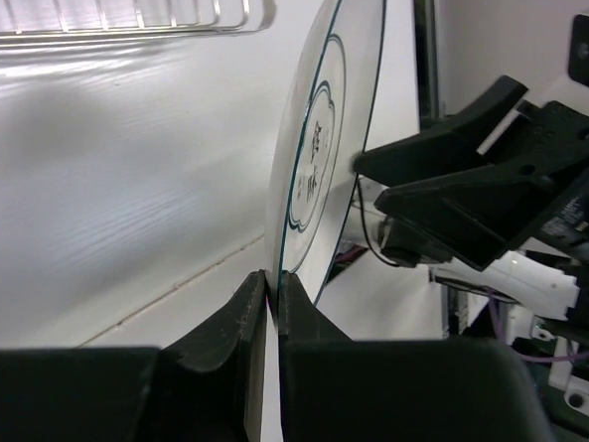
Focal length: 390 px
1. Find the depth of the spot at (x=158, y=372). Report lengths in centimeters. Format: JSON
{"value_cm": 3.6}
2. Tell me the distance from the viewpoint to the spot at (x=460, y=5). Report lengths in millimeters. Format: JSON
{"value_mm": 772}
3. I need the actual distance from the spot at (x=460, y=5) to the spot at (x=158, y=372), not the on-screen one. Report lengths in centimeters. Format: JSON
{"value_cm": 92.3}
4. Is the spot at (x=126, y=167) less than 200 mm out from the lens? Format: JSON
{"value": false}
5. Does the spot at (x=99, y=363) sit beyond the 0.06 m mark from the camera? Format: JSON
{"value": false}
